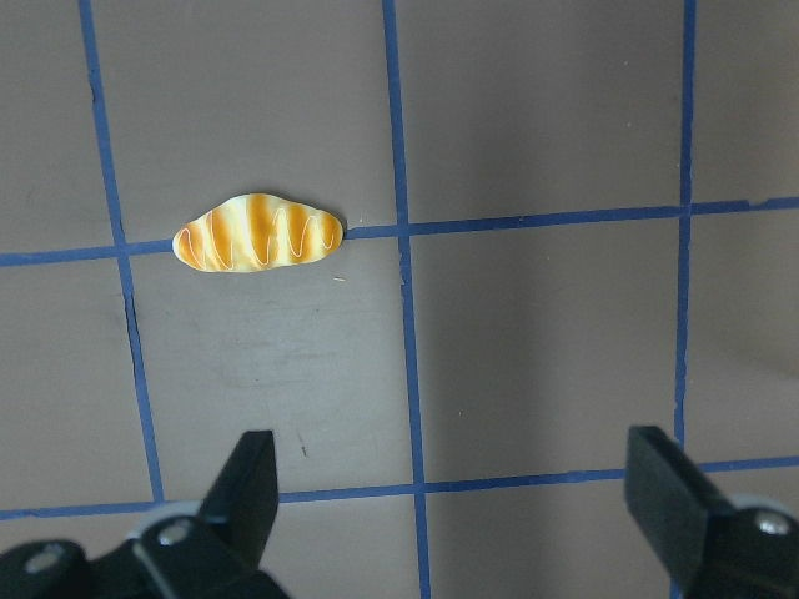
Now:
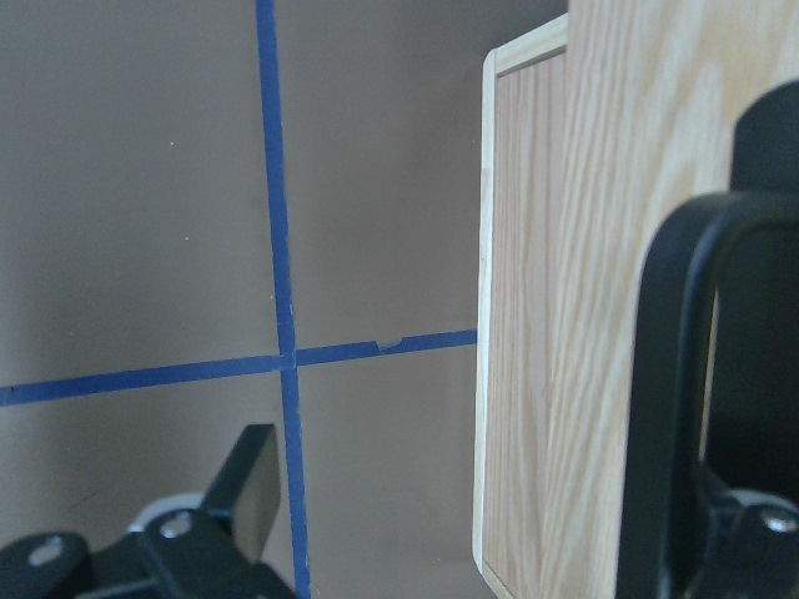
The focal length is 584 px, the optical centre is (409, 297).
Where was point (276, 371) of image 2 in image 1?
[677, 217]
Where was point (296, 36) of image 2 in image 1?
out of view
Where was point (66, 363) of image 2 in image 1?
[553, 204]
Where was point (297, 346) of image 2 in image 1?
[692, 200]
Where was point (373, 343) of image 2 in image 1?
[746, 202]
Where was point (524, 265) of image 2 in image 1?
out of view
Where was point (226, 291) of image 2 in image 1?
[650, 160]
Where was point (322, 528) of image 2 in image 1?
[698, 335]
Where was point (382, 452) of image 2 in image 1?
[745, 284]
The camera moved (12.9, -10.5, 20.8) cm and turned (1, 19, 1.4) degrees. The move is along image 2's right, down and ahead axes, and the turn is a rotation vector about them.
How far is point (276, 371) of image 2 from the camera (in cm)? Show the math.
Match in image 1: (677, 217)
Lens distortion: small
With the camera's turn undone = (677, 217) rotated by (-1, -19, -1.4) degrees = (465, 230)
Parallax in x = 465 - 276 = 189 px
Pixels from centre = 465 - 409 = 56 px
Depth = (focal length * move right - pixels from centre * move ahead) / parallax = (584 * 12.9 - 56 * 20.8) / 189 = (7533.6 - 1164.8) / 189 = 6368.8 / 189 = 33.7 cm
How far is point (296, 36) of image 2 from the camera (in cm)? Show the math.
Match in image 1: out of view, so can't triangulate
Depth by eye: about 31.0 cm
